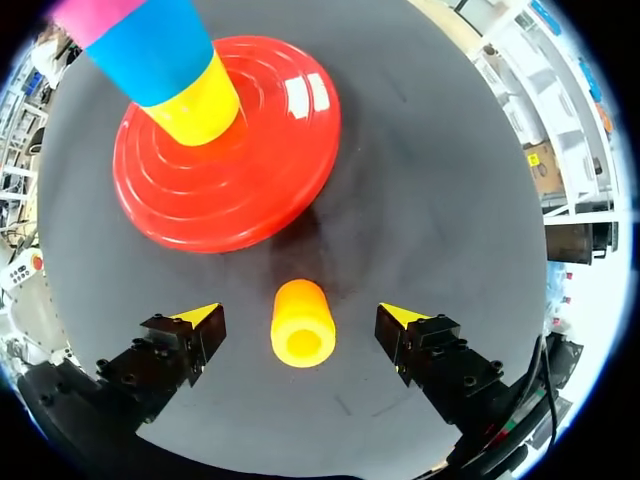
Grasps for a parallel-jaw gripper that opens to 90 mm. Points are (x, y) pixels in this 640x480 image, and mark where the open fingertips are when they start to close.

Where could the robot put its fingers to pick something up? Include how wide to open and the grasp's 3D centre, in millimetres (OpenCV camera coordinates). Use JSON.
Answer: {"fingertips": [[257, 313], [346, 311]], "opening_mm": 47, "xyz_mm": [-3, 42, 106]}

